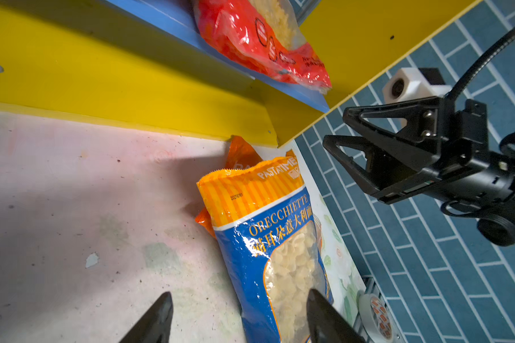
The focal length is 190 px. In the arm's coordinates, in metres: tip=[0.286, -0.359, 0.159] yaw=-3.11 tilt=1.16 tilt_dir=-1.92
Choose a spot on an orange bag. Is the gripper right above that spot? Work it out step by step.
Orange bag: pixel (243, 157)
Where the gripper would land: (138, 309)
Gap right in the picture ≈ 0.101 m
Gap up in the picture ≈ 0.203 m
Picture right, in the arm's axes = (cos(yaw), sin(yaw)) = (cos(-3.11), sin(-3.11)) = (-1.000, -0.032)
Picture up, in the arm's axes = (-sin(yaw), cos(yaw)) = (0.032, -1.000)
Move = gap right × picture right + gap up × picture up = 0.101 × (-1.000, -0.032) + 0.203 × (0.032, -1.000) = (-0.095, -0.206) m
Goal = tip + move = (0.286, -0.359) + (-0.095, -0.206) = (0.191, -0.565) m
Length of the move = √((-0.095)² + (-0.206)²) = 0.227 m
Lined up (within 0.02 m)? 0.227 ≥ 0.02, so no
